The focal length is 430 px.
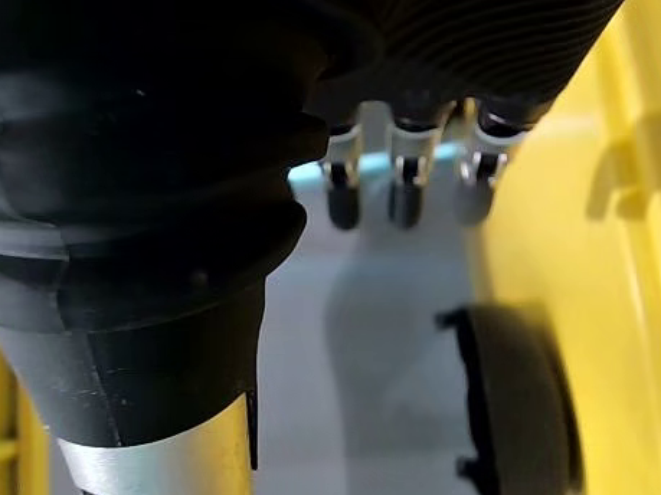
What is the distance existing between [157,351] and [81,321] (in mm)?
11

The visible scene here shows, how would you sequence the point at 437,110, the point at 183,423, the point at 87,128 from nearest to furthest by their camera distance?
the point at 87,128 → the point at 183,423 → the point at 437,110

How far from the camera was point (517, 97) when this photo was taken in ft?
0.277

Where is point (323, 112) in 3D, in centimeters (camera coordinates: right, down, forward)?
(-0.1, -2.9, 9.6)

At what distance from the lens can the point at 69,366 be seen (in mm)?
62

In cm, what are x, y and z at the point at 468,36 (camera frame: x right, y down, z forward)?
(2.2, -3.3, 6.9)

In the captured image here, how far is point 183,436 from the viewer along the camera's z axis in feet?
0.227

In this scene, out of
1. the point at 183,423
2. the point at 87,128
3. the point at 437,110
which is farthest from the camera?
the point at 437,110

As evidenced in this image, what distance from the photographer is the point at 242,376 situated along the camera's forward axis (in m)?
0.074

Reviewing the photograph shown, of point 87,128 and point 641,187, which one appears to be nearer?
point 87,128

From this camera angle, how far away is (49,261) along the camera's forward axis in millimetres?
56

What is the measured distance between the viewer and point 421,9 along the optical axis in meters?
0.063

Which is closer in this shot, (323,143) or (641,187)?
(323,143)

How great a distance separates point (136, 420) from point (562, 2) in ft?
0.295

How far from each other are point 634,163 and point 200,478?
177mm

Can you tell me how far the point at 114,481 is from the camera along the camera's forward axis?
7.0cm

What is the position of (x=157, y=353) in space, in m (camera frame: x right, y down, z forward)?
(-0.025, 0.015, 0.063)

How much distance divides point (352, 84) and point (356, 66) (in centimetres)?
1.5

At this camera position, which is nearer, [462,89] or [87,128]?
[87,128]

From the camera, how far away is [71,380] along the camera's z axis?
63mm

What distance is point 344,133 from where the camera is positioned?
129 mm

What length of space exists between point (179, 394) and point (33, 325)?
0.071 feet

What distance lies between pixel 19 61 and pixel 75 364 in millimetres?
40
